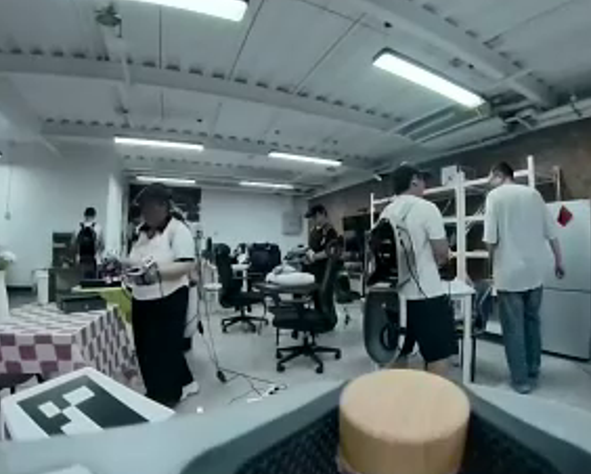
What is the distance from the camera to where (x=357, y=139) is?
16.720 feet

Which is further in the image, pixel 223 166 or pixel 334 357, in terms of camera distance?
pixel 223 166

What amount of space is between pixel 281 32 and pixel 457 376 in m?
3.240

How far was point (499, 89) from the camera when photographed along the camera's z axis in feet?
9.078

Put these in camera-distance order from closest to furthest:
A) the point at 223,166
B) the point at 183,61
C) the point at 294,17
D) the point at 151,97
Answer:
the point at 294,17 < the point at 183,61 < the point at 151,97 < the point at 223,166

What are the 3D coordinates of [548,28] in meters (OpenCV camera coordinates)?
(1.839, -1.707, 1.660)

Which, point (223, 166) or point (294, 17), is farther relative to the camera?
point (223, 166)

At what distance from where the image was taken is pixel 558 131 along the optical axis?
2567 mm

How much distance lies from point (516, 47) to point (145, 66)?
141.95 inches

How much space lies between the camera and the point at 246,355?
3.295 meters

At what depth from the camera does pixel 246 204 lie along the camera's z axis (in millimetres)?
6561

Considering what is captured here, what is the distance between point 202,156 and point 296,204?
204.3 cm

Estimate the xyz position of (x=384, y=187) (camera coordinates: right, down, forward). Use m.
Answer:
(1.459, -0.839, 5.153)

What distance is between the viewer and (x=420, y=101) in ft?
11.271

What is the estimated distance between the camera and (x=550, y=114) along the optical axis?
2401 millimetres

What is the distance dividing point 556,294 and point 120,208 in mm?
7794

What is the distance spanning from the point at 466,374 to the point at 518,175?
2.036 m

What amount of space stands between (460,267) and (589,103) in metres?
2.254

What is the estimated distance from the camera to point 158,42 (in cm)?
272.2

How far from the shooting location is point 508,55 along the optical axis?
7.112 feet

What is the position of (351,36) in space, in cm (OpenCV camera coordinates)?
(37.2, -170.1, 242.2)

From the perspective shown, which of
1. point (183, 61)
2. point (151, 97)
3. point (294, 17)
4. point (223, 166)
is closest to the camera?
point (294, 17)
